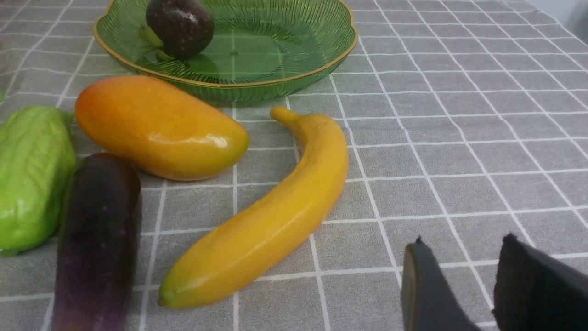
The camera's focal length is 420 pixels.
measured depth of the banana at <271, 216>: 8.9 inches
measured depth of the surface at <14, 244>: 8.9 inches
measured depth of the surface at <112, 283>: 7.7 inches
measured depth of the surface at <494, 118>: 14.8 inches
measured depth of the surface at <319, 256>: 10.1 inches
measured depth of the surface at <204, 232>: 10.5 inches
